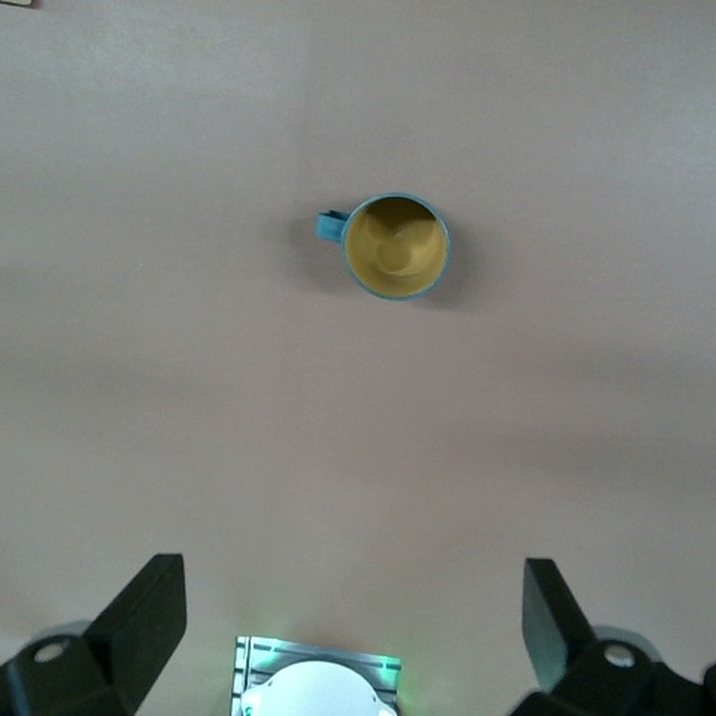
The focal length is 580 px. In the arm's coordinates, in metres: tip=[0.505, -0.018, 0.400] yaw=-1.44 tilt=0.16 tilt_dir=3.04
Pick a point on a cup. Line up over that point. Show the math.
Cup: at (397, 246)
Spot straight below the gripper: (397, 307)
Error right in the image: about 0.001 m
Error up in the image: about 0.057 m
Image right, in the arm's axes = (cos(yaw), sin(yaw)) = (cos(-1.44), sin(-1.44)) = (0.130, -0.991)
Image up, in the arm's axes = (-sin(yaw), cos(yaw)) = (0.991, 0.130)
Move = error right * image right + error up * image up = 0.001 * (0.130, -0.991) + 0.057 * (0.991, 0.130) = (0.057, 0.006) m
Goal = tip + move = (0.505, -0.018) + (0.057, 0.006) = (0.562, -0.012) m
Length of the move = sqrt(0.057^2 + 0.006^2) = 0.057 m
Already lined up (within 0.02 m)? 0.057 >= 0.02, so no
